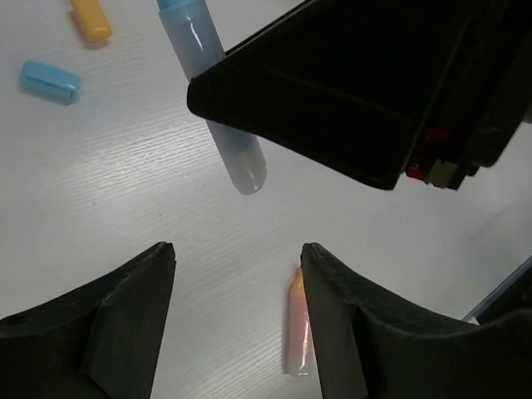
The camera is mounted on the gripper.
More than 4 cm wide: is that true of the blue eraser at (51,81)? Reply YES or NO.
NO
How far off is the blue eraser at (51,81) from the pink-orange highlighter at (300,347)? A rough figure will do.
About 31 cm
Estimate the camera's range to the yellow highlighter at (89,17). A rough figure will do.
About 33 cm
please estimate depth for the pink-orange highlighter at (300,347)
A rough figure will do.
About 35 cm
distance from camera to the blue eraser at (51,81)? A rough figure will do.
About 30 cm
